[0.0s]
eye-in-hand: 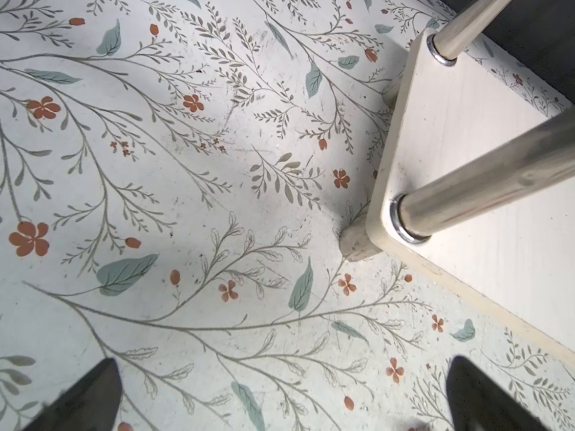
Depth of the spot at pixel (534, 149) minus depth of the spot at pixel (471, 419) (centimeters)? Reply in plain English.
It's 3.9 centimeters farther away.
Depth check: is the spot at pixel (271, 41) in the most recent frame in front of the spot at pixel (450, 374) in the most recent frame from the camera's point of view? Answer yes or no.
no
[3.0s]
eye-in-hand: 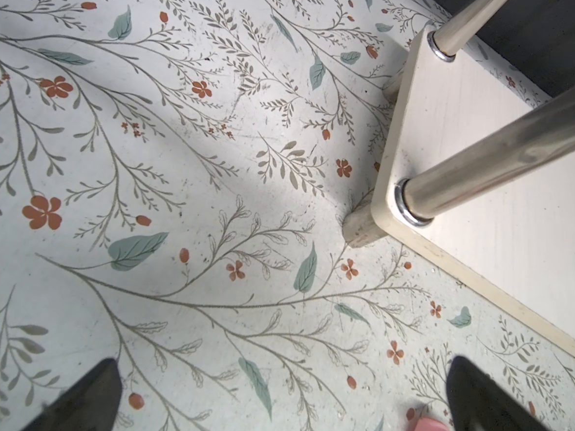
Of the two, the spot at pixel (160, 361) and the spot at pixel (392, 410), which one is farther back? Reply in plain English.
The spot at pixel (392, 410), it's more distant.
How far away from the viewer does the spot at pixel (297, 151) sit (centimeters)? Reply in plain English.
26.1 centimeters, roughly.
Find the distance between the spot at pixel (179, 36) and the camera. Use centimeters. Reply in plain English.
The camera is 24.5 centimeters from the spot at pixel (179, 36).
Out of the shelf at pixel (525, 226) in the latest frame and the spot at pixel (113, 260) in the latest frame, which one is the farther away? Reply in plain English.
The shelf at pixel (525, 226) in the latest frame, by depth.
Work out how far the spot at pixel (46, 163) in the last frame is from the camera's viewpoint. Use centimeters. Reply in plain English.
It's about 18.2 centimeters away.
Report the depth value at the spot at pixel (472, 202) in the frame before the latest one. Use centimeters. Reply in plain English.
I'd estimate 15.4 centimeters.
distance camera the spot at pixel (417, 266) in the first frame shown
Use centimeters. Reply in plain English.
It's roughly 20.3 centimeters from the lens.
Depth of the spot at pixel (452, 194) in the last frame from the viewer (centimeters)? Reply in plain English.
Roughly 17.4 centimeters from the viewpoint.
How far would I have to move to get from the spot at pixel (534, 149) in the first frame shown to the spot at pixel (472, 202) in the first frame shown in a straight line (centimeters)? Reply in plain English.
approx 3.4 centimeters
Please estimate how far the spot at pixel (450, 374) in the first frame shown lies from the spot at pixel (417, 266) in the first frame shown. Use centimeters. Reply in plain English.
My estimate is 11.1 centimeters.
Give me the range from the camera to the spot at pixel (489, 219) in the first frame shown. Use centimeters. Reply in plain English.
22.6 centimeters from the camera.
